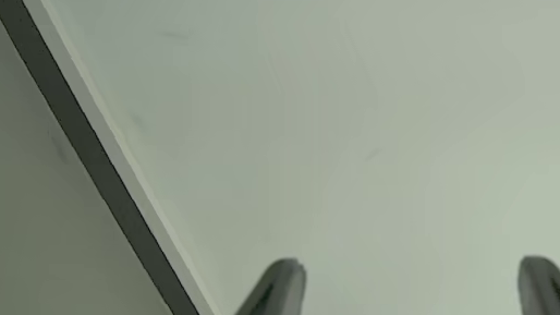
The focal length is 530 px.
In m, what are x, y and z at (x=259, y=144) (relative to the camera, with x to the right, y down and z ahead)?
(-0.022, -0.015, 0.689)

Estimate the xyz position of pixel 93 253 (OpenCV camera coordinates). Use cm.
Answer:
(-23.0, 12.2, 72.0)

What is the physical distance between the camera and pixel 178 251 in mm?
763

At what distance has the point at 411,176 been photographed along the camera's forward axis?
25.28 inches

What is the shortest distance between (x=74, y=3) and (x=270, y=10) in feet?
0.76

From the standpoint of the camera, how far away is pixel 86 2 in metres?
0.69

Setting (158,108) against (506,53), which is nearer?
(506,53)

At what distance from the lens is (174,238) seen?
765 millimetres

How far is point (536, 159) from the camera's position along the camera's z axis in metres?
0.59

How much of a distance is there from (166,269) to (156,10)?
0.34 metres

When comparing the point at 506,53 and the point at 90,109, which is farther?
the point at 90,109

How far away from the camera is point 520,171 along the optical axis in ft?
1.97

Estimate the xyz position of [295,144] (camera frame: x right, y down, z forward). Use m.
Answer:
(0.021, -0.016, 0.675)

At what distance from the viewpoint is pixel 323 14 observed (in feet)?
2.02

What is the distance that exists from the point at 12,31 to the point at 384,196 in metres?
0.48

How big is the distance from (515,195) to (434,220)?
106mm

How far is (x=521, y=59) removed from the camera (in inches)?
22.23

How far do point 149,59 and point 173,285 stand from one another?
310 mm

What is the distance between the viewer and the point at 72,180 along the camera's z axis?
28.74 inches

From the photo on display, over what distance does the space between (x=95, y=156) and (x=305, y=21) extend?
1.078ft

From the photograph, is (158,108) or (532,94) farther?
(158,108)
